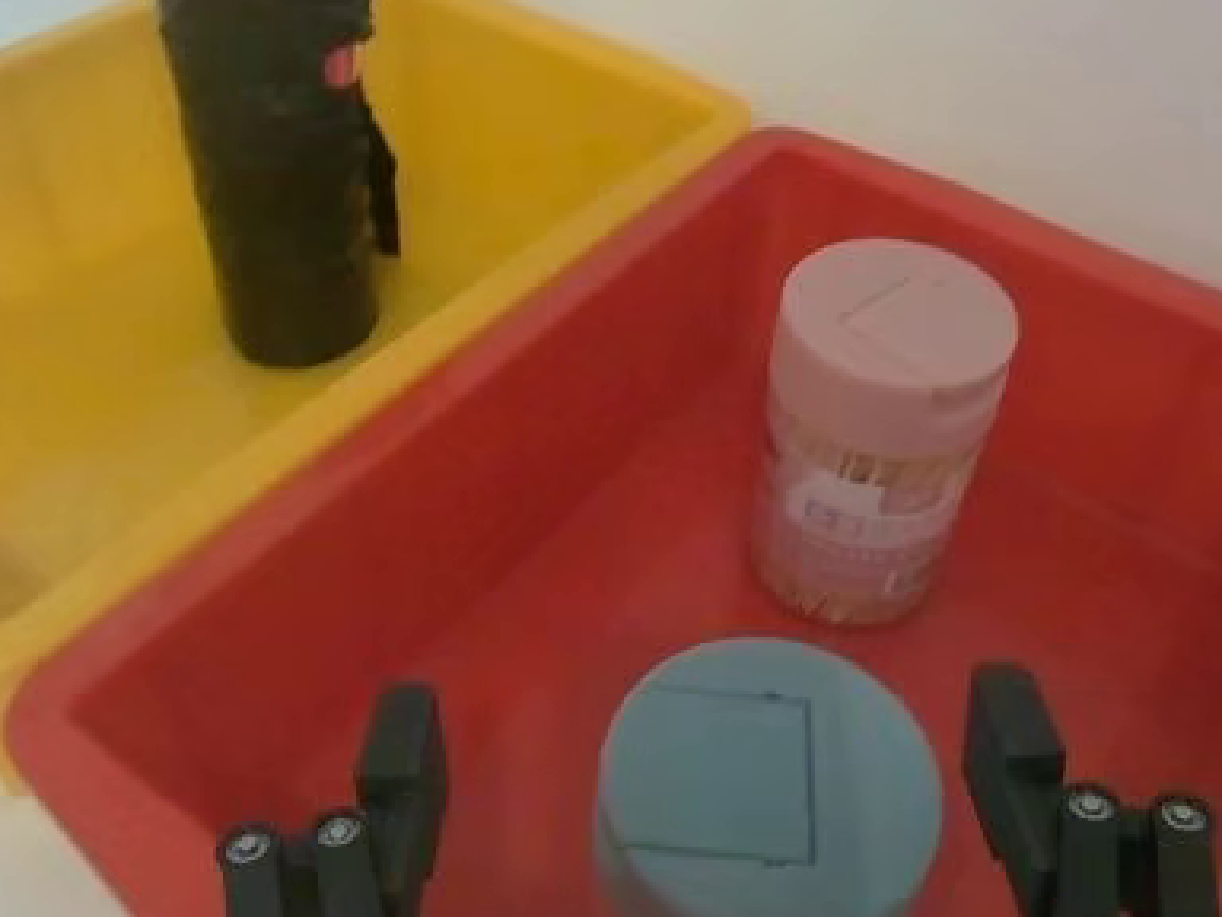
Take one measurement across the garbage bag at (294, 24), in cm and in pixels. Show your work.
Real size ~ 4.7 cm
Edge pixels: (168, 41), (370, 15)
Size in pixels = sqrt((370 - 168)**2 + (41 - 15)**2) = 204 px
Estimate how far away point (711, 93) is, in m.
0.35
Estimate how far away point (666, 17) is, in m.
0.46
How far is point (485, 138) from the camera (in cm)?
39.2
